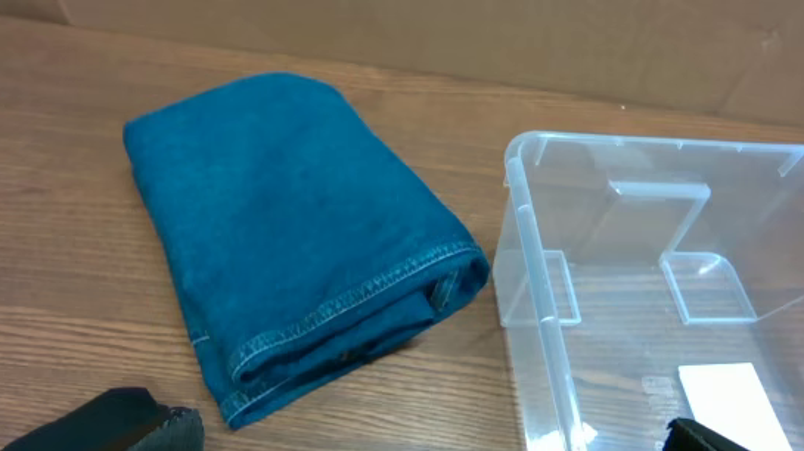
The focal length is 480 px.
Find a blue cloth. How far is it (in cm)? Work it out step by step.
Pixel: (326, 260)
Edges: (174, 281), (401, 162)
Size in the image = √((401 − 174)² + (281 − 162)²) = 256 px
Real size ≈ 20.2 cm
Depth = focal length × real size ÷ size in the image = 480 × 20.2 ÷ 256 = 37.9 cm
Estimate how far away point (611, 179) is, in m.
0.377
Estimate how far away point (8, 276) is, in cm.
38.0
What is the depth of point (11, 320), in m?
0.360
